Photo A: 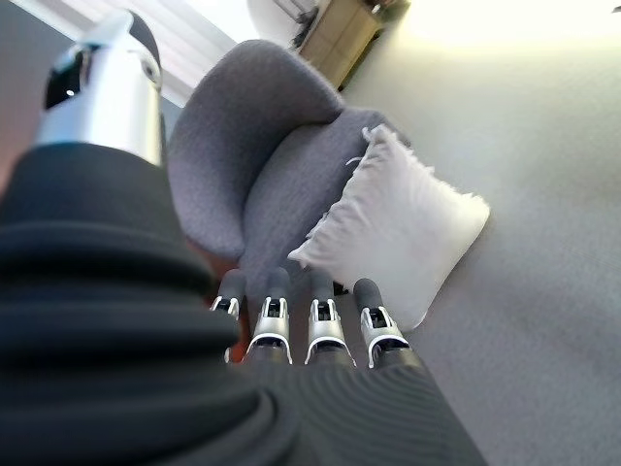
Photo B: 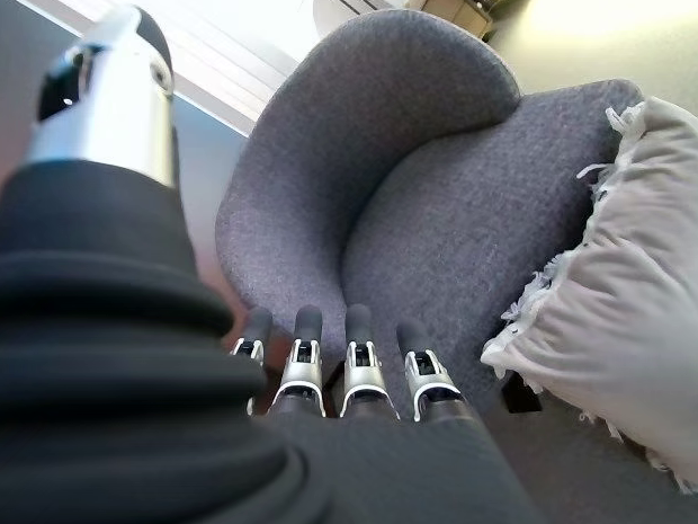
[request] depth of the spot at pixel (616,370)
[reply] 0.446 meters
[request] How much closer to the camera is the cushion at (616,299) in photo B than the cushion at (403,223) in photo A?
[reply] 0.271 meters
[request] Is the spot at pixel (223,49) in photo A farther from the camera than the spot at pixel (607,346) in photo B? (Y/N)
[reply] Y
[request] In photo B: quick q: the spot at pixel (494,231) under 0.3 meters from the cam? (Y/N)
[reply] N
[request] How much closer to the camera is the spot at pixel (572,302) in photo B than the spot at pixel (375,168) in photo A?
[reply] 0.264 meters
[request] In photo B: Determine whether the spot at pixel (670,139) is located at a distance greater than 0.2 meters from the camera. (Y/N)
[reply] Y
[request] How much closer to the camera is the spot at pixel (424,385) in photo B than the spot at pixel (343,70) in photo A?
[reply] 1.919 meters
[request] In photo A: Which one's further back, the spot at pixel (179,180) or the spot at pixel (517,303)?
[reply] The spot at pixel (179,180)
